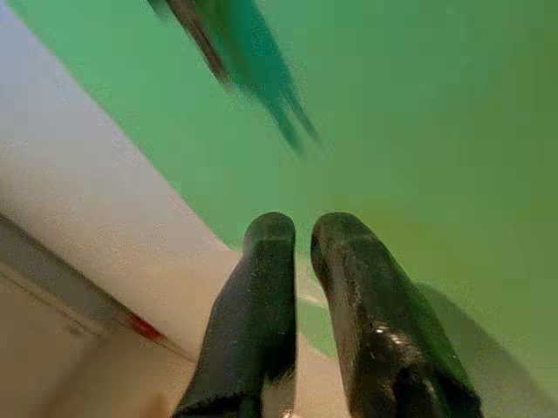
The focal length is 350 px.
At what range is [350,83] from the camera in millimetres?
85

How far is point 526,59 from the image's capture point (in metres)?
0.064

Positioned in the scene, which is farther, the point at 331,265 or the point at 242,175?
the point at 242,175

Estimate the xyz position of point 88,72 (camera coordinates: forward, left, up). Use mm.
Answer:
(145, 79, 55)

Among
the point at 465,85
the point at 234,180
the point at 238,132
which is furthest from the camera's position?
the point at 234,180

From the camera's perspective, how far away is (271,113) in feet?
0.348

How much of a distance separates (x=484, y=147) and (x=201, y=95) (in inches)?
3.32

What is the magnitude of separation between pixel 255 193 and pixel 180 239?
0.127 meters

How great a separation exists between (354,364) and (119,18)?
117 millimetres

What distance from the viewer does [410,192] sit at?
99 millimetres

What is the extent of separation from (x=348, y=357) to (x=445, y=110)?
57 mm

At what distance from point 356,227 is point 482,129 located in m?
0.035

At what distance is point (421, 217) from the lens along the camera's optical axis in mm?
103

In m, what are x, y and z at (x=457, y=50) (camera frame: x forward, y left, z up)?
(0.068, -0.035, 0.030)

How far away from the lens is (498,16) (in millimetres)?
62

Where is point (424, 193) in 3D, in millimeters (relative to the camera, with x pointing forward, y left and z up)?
(97, -40, 3)

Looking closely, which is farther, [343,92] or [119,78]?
[119,78]

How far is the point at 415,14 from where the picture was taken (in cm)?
6.7

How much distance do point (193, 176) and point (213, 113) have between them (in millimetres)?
52

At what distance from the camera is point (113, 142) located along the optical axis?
186mm

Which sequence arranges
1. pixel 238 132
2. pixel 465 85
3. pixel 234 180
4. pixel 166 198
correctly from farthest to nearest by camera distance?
pixel 166 198 > pixel 234 180 > pixel 238 132 > pixel 465 85

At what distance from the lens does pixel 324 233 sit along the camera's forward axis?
0.290 feet

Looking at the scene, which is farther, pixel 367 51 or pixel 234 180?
pixel 234 180
